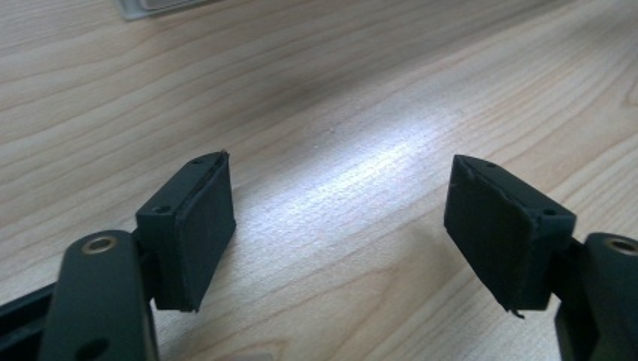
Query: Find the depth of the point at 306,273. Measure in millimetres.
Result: 101
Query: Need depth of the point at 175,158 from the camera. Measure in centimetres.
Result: 11.2
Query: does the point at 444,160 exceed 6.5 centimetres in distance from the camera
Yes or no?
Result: yes
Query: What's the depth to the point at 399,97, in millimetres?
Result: 136
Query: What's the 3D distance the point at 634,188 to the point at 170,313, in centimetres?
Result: 17.5
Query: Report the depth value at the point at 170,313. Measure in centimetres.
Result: 9.2
